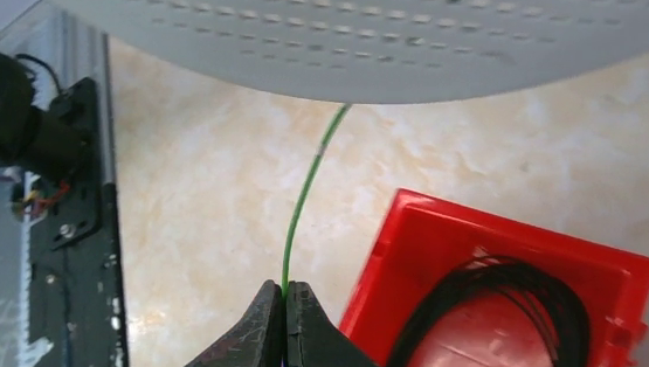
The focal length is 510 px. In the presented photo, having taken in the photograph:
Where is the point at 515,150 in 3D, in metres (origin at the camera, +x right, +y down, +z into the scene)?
(0.121, -0.021, 0.330)

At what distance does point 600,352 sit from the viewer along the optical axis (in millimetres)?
202

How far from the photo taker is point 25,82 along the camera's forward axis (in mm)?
443

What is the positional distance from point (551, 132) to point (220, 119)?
0.900 feet

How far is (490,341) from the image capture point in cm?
28.9

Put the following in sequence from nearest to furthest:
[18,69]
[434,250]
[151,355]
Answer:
[434,250], [151,355], [18,69]

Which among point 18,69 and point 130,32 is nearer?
point 130,32

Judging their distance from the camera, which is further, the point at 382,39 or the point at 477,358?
the point at 477,358

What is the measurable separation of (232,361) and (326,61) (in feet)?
0.188

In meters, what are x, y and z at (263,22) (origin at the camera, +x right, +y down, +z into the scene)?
(-0.011, -0.029, 0.092)

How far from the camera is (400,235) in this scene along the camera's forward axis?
0.261m

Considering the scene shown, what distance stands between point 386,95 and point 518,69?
0.025 m

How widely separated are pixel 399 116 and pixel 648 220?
171mm

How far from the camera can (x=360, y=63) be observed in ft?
0.317

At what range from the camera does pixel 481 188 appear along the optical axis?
33.0cm

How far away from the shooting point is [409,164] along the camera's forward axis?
14.14 inches

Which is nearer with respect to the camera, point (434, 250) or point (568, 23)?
point (568, 23)

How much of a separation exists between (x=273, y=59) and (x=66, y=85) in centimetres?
58.9

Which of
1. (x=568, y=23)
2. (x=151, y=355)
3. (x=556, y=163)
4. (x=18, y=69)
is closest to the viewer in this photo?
(x=568, y=23)

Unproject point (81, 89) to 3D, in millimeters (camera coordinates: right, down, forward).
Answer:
(-275, -106, 566)

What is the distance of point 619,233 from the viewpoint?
28.5cm

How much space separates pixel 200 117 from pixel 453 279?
0.286 meters

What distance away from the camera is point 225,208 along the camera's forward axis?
0.419 m
